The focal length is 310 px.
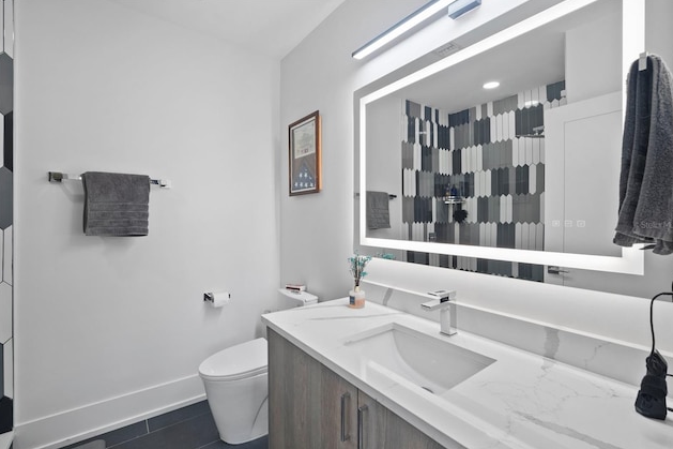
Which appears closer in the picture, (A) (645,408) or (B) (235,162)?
(A) (645,408)

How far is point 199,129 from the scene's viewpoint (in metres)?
2.15

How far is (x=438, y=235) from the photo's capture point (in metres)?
1.32

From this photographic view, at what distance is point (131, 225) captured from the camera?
1795 millimetres

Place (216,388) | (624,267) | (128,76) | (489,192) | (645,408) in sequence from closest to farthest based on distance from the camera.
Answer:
(645,408) → (624,267) → (489,192) → (216,388) → (128,76)

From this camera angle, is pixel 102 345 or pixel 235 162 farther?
pixel 235 162

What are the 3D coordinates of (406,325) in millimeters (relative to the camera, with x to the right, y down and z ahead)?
(277, 400, 1243)

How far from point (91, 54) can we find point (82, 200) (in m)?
0.85

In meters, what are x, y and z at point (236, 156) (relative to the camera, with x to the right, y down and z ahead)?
(-0.73, -0.50, 2.30)

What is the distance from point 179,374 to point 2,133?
5.43 feet

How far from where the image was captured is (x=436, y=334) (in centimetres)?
114

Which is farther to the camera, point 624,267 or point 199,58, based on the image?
point 199,58

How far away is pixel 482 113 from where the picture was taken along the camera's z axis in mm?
1153

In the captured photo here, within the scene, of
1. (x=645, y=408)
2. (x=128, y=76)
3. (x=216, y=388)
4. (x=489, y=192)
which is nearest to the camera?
(x=645, y=408)

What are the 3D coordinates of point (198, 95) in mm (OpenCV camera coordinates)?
(-949, -883, 2146)

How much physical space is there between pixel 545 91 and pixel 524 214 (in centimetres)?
39

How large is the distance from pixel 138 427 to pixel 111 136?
1.73 meters

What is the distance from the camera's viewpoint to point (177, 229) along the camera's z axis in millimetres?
2074

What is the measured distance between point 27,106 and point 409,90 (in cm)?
197

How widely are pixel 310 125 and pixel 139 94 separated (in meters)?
1.07

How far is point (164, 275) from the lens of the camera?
203cm

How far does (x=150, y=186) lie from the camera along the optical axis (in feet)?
6.37

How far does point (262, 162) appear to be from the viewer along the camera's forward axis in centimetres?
242
